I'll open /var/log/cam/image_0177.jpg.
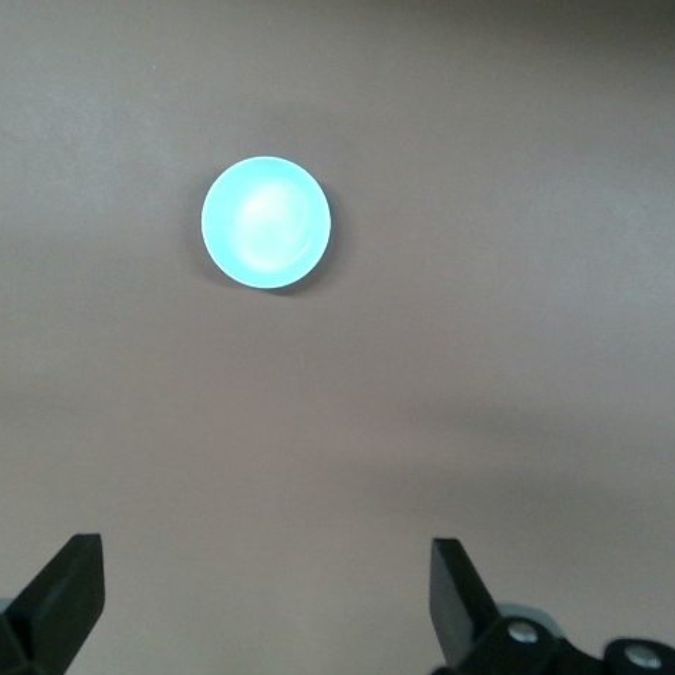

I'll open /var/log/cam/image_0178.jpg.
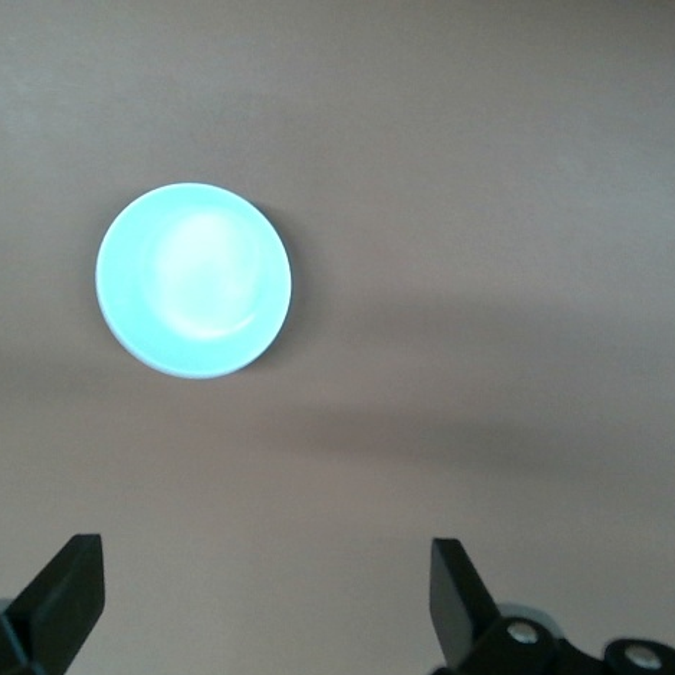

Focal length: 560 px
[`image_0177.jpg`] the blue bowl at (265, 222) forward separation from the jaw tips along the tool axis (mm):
405
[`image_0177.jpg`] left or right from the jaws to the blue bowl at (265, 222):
left
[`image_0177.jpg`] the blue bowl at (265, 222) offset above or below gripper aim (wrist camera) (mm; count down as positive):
-137
